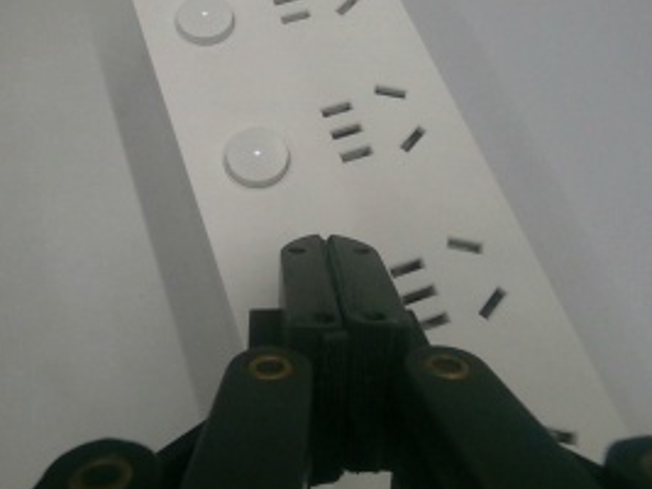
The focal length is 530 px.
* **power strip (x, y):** (323, 138)
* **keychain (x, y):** not visible
